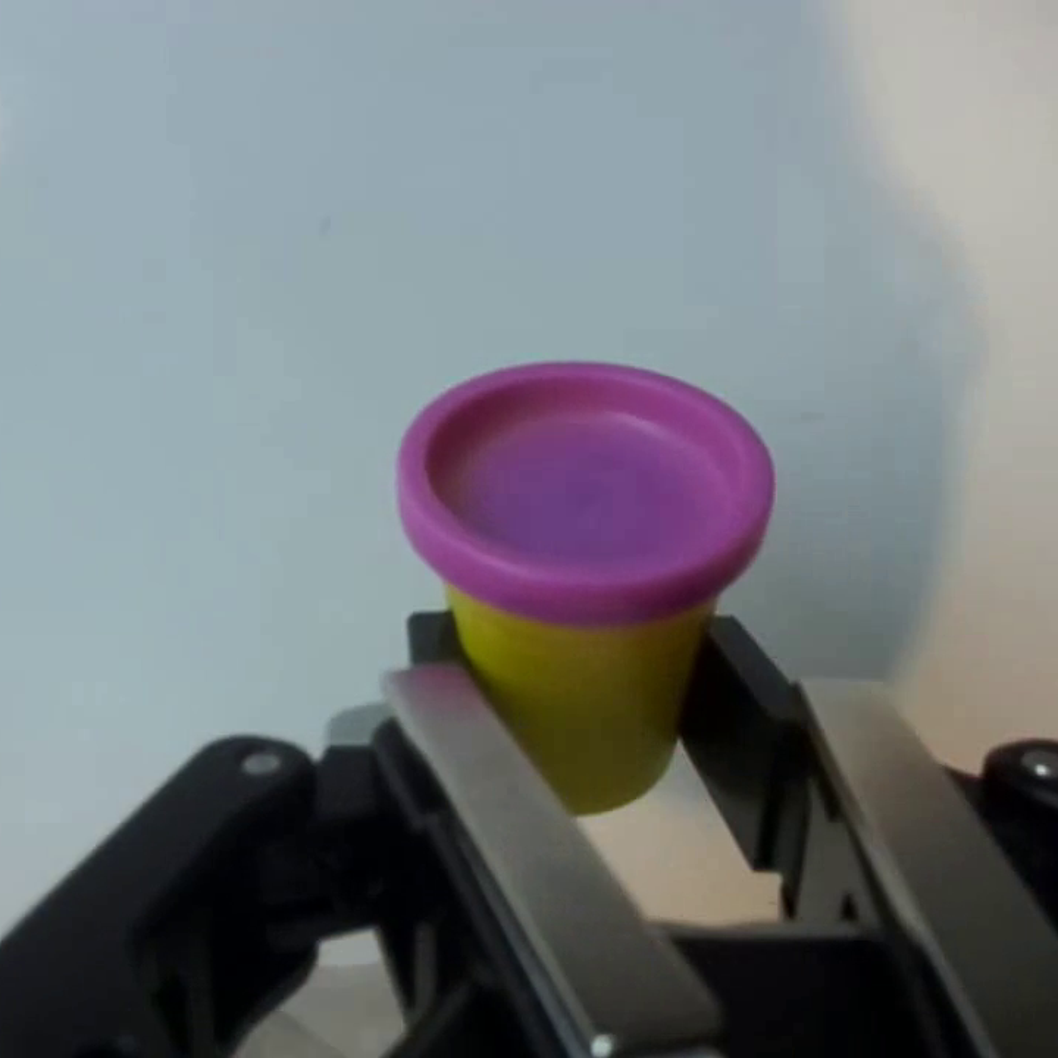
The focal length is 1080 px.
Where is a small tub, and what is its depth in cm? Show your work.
Location: (591, 506)
Edges: (522, 365), (685, 687)
Size in the image = sqrt((685 - 522)^2 + (687 - 365)^2) = 361 px
True size: about 4.8 cm
Distance from the camera = focal length * true size / size in the image = 1080 * 4.8 / 361 = 14.4 cm
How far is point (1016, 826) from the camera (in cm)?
10.8
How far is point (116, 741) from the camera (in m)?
0.23
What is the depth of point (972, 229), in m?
0.24
